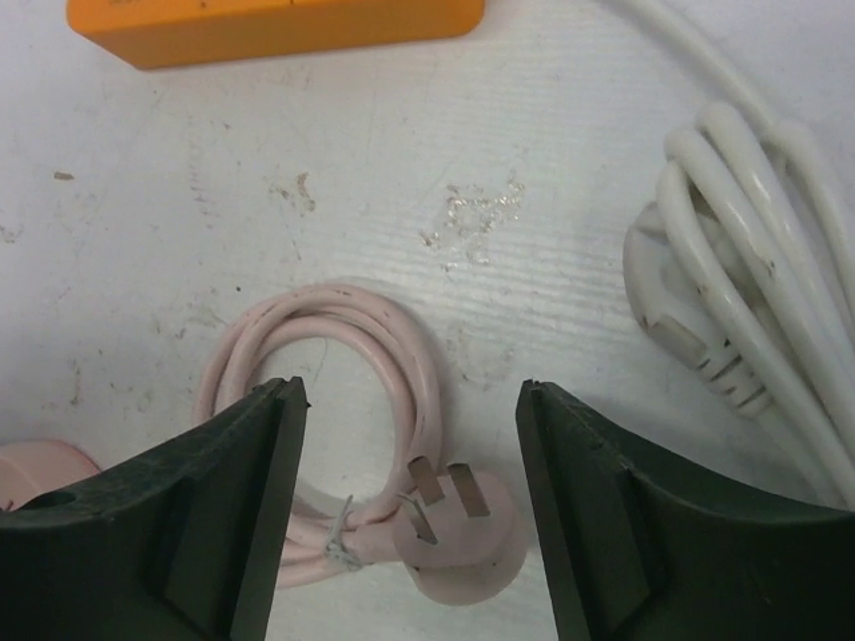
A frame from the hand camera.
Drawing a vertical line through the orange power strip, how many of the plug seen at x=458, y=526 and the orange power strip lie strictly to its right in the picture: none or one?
One.
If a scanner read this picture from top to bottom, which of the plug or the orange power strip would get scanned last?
The plug.
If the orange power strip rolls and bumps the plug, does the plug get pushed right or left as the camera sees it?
Right.
